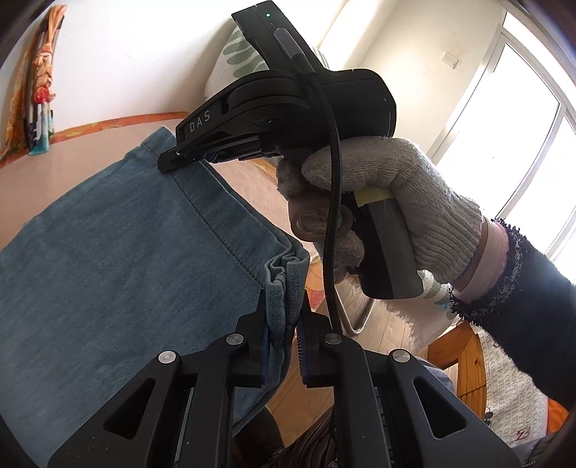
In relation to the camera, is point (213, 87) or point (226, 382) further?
point (213, 87)

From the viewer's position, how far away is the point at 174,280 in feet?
0.515

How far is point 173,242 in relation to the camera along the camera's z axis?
6.62 inches

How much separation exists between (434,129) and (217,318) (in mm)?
1363

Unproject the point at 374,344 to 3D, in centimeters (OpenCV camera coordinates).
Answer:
(48.6, 56.0, 102.0)

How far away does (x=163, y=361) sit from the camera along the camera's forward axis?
0.064 m

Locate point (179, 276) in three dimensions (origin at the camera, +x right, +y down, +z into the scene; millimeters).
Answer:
(-82, 29, 159)

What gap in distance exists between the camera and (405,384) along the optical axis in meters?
0.053

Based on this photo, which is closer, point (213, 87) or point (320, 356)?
point (320, 356)

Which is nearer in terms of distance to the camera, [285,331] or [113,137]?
[285,331]

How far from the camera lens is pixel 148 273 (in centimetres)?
15.5

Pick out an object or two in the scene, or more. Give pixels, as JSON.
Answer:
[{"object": "black cable", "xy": [331, 223]}, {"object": "dark sleeve", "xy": [521, 298]}, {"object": "pants", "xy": [107, 259]}]

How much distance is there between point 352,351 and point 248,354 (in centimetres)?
3.9

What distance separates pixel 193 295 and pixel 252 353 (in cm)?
9.9

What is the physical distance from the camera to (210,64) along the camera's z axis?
0.511m

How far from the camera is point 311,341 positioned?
81mm

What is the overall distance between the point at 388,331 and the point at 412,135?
114.8 centimetres

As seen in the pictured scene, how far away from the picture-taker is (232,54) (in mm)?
461
